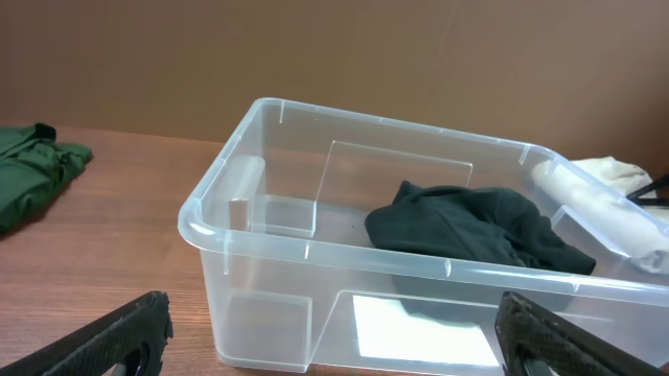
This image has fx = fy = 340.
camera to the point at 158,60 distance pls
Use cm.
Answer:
51.2
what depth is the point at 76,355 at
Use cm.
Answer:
6.2
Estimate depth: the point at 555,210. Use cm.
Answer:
38.2
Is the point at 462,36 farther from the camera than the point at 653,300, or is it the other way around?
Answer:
point at 462,36
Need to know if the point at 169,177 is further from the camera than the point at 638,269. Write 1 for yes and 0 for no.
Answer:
1
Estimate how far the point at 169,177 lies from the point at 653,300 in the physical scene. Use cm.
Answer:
50.7
